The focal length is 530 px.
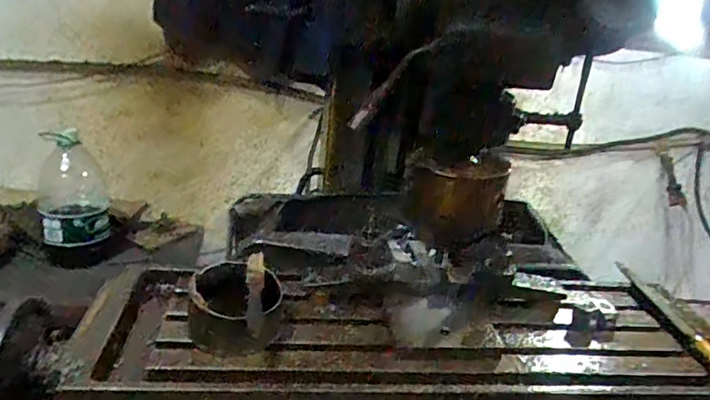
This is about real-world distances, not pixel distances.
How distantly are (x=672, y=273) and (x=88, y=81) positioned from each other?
2281mm

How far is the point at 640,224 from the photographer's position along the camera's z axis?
2.02 metres

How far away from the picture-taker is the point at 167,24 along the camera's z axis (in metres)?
1.59

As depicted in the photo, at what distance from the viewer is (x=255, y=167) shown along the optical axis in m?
1.80

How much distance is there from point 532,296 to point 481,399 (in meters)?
0.20

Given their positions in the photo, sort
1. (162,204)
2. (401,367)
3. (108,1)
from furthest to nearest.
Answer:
1. (162,204)
2. (108,1)
3. (401,367)

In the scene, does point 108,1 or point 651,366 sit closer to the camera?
point 651,366

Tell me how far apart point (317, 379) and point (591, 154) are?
1594mm

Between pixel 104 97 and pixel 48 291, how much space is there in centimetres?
63.4

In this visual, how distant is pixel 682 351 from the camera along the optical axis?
0.68m

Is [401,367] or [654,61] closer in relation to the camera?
[401,367]

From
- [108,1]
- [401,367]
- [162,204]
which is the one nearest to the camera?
[401,367]

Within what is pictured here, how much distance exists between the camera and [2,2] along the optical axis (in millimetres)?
1603

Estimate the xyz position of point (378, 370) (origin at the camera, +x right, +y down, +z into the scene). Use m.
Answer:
(0.026, 0.188, 0.591)

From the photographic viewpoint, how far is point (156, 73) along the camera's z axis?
1.70 metres

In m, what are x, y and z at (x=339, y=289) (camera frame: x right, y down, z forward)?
(-0.019, 0.115, 0.686)

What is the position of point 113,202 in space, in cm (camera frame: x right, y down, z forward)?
(-72.2, 0.6, 159.4)

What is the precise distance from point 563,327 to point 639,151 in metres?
1.44

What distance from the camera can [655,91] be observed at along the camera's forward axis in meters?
1.79

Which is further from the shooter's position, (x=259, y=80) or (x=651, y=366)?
(x=259, y=80)

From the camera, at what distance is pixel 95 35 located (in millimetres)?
1670

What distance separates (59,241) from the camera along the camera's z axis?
1.42 m

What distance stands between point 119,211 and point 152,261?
180 millimetres
